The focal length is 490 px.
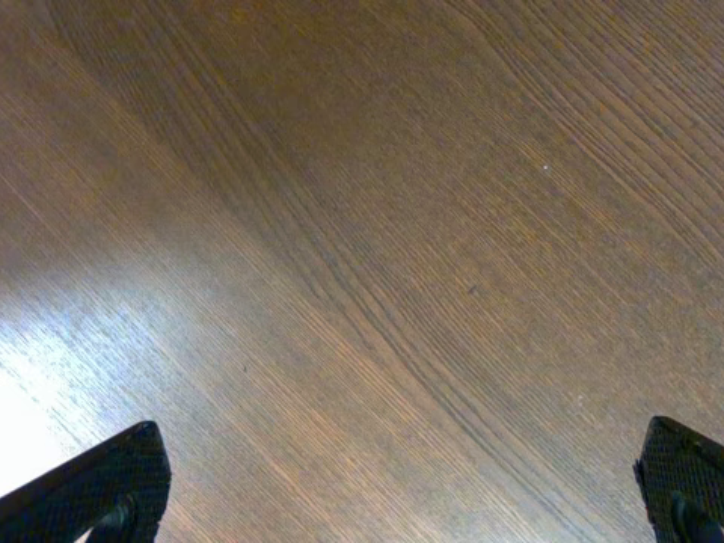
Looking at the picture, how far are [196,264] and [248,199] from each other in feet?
0.179

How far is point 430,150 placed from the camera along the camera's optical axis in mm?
282

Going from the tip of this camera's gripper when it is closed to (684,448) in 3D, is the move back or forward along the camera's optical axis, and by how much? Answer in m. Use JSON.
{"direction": "back", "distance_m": 0.018}

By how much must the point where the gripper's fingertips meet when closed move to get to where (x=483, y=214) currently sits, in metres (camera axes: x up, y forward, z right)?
(0.067, 0.183, 0.062)

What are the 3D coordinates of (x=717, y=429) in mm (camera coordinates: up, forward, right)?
(-89, 255, 199)

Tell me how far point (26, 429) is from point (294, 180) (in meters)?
0.265

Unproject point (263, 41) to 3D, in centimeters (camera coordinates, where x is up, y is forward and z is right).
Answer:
(13.9, 30.2, -5.9)

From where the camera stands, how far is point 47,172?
34.6 cm

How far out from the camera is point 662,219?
0.833ft

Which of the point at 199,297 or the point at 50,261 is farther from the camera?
the point at 50,261

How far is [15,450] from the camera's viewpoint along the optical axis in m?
0.371

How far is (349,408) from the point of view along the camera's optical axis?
307mm

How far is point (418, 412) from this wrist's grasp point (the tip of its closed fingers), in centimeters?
21.0

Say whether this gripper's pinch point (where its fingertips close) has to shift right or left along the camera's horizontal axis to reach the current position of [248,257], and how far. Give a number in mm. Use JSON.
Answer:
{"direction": "left", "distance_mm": 79}

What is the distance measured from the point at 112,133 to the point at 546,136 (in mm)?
272

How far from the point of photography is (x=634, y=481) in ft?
0.879

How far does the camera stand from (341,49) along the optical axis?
0.954ft

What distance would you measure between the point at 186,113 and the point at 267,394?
0.184m

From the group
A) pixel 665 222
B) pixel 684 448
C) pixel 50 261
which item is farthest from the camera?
pixel 50 261

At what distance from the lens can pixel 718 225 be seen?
0.810ft

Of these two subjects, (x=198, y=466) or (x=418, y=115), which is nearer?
(x=418, y=115)

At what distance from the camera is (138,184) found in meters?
0.330

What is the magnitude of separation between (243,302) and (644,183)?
248mm

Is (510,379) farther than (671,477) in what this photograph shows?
Yes

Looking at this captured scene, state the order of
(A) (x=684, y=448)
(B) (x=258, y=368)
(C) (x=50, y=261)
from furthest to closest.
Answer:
(C) (x=50, y=261) > (B) (x=258, y=368) > (A) (x=684, y=448)

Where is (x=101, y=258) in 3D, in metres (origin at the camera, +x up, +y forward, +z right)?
(0.008, 0.341, -0.171)

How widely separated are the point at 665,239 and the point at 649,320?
0.046 metres
